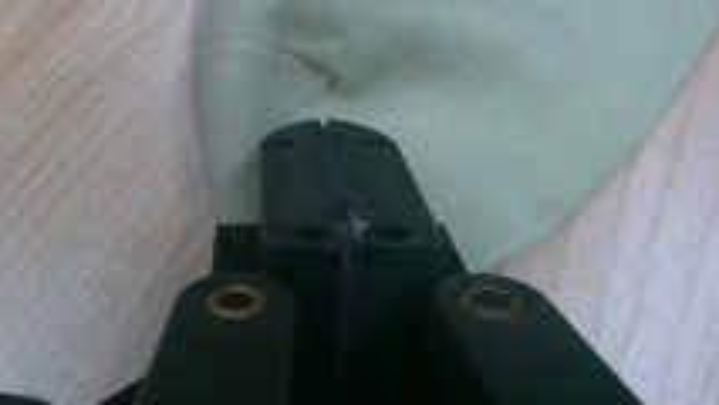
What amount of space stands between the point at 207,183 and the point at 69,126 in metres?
0.027

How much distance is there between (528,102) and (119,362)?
0.245ft

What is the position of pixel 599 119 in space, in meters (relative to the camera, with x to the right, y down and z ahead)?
(0.037, -0.013, 0.121)

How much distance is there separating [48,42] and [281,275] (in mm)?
74

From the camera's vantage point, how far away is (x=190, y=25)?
0.122m

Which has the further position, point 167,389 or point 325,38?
point 325,38

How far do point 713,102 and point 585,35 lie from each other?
2.2 centimetres

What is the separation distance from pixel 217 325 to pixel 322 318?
0.046ft

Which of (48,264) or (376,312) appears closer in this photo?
(376,312)

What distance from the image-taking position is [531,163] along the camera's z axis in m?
0.116

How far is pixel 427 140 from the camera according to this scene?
0.341ft

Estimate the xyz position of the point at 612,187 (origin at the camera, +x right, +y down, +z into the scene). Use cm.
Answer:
(3.8, -0.3, 11.8)

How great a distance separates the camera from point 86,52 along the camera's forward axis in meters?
0.120

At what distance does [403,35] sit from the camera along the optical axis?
106mm

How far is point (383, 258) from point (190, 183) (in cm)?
4.9

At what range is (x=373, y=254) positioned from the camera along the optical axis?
0.075 meters

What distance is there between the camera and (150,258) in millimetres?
111

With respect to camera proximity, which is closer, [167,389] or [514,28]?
[167,389]

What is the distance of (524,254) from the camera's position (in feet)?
0.362

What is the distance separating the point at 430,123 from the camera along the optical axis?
0.343ft

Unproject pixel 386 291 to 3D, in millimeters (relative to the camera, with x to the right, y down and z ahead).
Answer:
(2, 9, 76)
